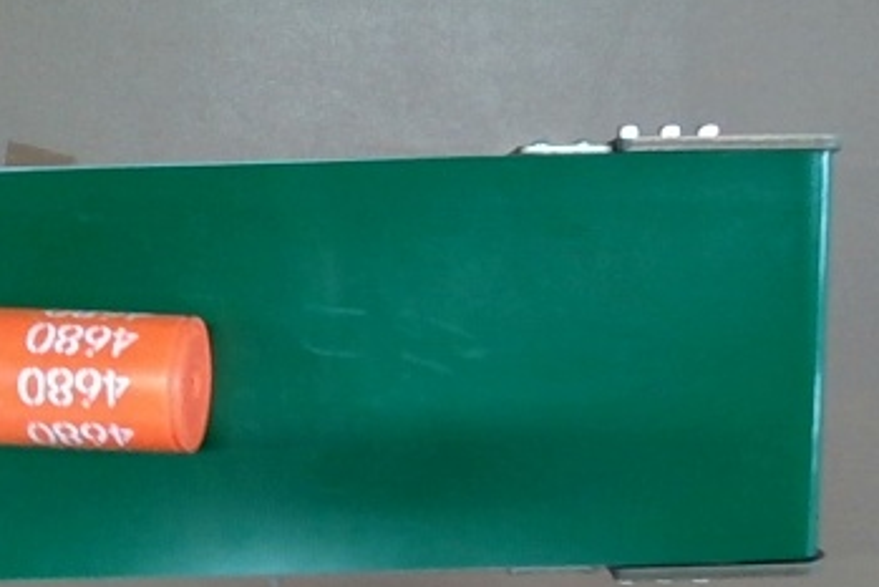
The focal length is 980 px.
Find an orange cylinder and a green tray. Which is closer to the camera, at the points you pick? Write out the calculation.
Orange cylinder: at (49, 379), depth ≈ 31.4 cm
Green tray: at (512, 359), depth ≈ 34.7 cm
Comparison: 31.4 < 34.7
Closer to the camera: orange cylinder
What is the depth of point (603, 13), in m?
0.396
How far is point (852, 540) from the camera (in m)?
0.431
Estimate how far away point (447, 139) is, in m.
0.403
